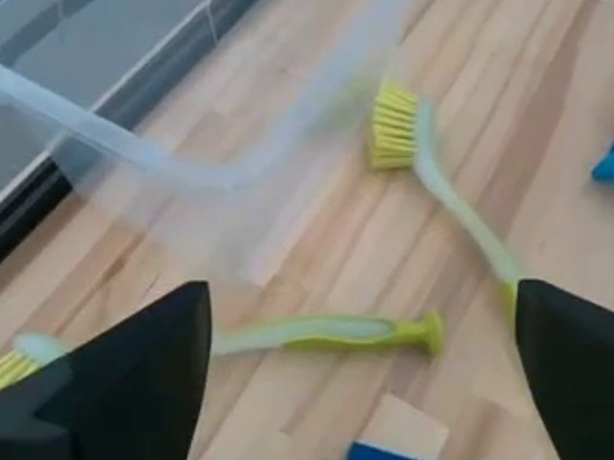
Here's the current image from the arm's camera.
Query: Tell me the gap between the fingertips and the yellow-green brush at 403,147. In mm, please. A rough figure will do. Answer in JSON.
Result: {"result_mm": 314}
